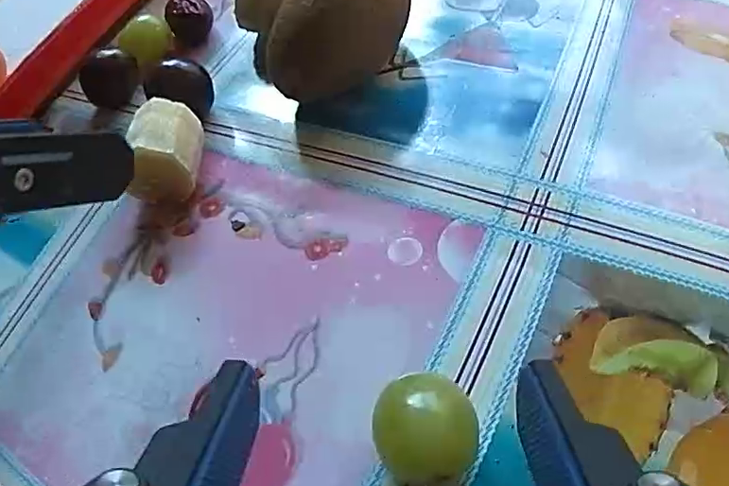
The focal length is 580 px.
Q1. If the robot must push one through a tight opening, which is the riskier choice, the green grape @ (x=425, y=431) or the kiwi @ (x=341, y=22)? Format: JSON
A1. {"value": "the kiwi"}

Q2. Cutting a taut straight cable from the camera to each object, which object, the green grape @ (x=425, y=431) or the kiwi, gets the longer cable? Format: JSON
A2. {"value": "the kiwi"}

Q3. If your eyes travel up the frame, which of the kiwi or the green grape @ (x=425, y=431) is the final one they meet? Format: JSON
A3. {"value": "the kiwi"}

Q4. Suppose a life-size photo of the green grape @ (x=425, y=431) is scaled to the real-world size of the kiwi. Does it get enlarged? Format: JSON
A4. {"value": "yes"}

